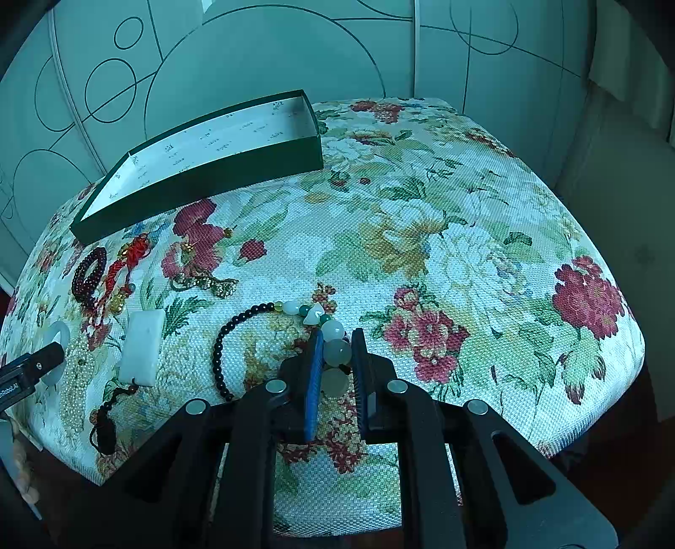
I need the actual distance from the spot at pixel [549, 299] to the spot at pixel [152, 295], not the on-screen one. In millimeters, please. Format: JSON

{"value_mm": 287}

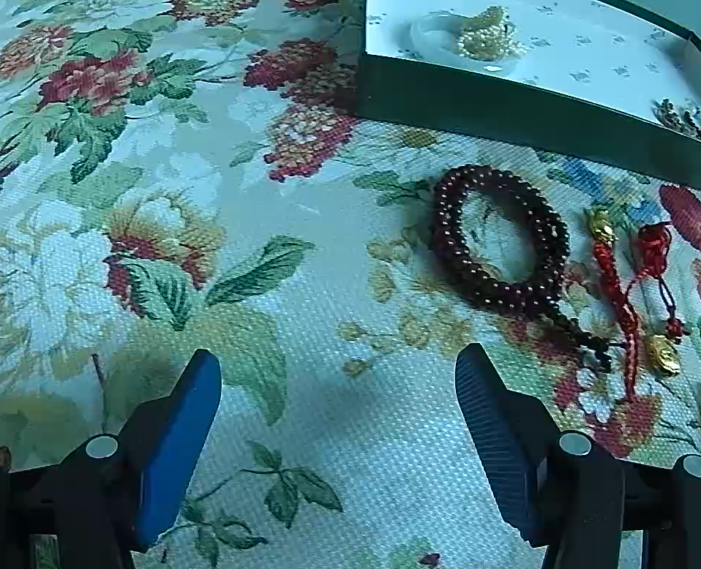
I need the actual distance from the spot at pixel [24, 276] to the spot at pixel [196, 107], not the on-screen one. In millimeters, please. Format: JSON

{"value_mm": 114}

